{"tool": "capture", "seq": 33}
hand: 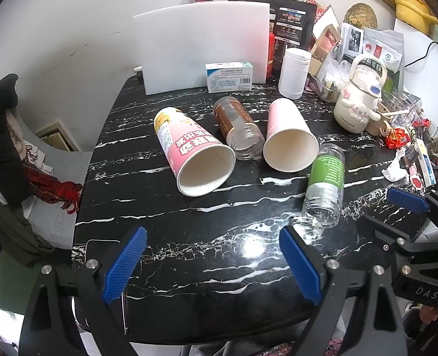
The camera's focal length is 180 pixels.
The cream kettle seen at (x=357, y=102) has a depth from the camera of 0.28 m.
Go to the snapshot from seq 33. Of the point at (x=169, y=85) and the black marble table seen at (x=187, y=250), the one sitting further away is the point at (x=169, y=85).
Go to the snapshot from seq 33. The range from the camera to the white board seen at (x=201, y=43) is 0.37 m.
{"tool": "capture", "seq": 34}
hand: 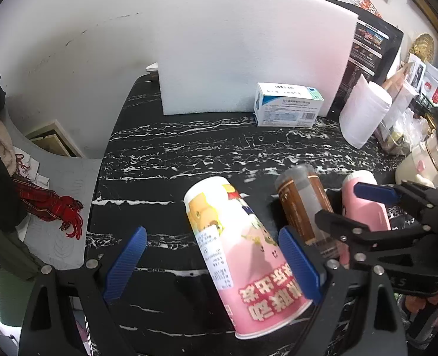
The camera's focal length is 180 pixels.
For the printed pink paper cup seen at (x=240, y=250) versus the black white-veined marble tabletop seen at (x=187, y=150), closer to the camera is the printed pink paper cup.
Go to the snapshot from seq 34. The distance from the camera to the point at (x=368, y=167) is 0.28 m.
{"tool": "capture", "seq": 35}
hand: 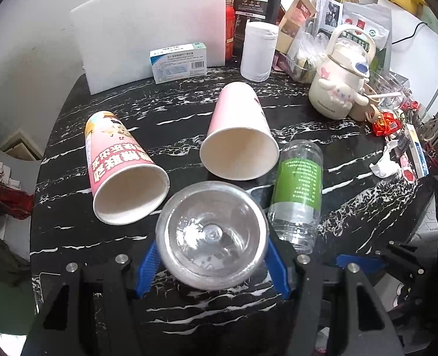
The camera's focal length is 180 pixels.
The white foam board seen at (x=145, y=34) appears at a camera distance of 0.28 m.
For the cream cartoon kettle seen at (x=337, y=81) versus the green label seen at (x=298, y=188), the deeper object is the cream cartoon kettle.
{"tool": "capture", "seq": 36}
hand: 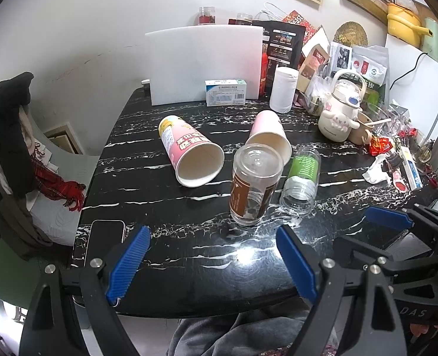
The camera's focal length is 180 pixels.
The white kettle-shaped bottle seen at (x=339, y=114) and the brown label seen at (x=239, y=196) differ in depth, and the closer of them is the brown label.
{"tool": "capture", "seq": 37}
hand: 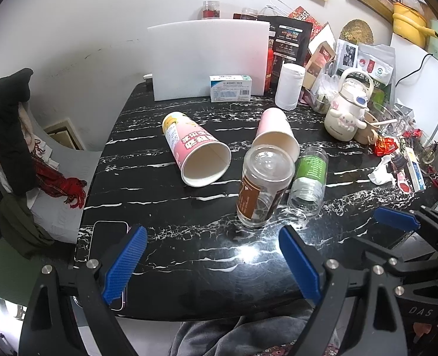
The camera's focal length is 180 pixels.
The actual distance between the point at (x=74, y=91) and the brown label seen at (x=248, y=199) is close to 0.92 m.
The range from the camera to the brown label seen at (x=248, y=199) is 0.22 m.
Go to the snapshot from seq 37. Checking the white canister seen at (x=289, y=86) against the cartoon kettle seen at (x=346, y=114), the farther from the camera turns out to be the white canister.
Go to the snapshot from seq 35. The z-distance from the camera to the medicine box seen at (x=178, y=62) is 0.32 m.
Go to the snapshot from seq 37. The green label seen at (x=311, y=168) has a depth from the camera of 0.27 m.
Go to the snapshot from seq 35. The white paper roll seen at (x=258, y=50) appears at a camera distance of 0.30 m.
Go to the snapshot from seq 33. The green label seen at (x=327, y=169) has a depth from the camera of 0.23 m.
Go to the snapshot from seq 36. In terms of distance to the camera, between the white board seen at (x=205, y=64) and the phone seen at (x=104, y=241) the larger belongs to the white board.
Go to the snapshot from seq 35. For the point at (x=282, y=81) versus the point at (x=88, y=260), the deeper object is the point at (x=282, y=81).
